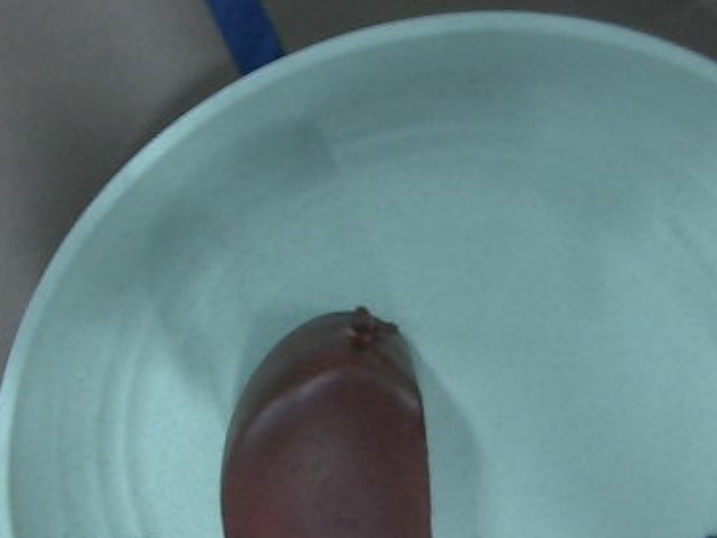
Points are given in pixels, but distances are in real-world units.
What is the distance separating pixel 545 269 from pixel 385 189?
3.8 centimetres

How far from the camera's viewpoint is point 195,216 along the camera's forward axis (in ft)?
0.552

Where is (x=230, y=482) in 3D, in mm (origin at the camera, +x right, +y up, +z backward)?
(-23, -38, -163)

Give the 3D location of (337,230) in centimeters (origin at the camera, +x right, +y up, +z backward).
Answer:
(-0.4, 0.8, -17.9)

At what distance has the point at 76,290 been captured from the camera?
161mm

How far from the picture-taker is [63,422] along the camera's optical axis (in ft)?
0.568

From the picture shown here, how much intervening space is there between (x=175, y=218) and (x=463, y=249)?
0.058m

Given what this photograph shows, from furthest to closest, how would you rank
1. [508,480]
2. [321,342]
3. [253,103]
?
[508,480] → [321,342] → [253,103]

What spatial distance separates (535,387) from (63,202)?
105mm

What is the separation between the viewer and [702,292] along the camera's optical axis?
0.191 metres

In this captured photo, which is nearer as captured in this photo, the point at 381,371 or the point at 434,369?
the point at 381,371

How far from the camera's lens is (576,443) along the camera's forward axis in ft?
0.657

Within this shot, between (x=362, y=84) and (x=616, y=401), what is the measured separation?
9.1 cm

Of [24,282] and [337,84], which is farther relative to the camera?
[24,282]

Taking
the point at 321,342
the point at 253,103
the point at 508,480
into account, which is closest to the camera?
the point at 253,103

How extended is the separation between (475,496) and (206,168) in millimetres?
96

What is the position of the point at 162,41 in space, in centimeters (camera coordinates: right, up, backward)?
(-3.7, 4.3, -16.9)

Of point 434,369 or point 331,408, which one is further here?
point 434,369

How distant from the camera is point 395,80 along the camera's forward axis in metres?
0.161

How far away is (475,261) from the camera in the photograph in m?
0.184

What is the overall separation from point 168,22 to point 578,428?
12.1 centimetres

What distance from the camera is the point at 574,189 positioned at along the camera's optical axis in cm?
18.0

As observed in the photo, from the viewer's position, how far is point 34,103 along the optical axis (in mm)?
171
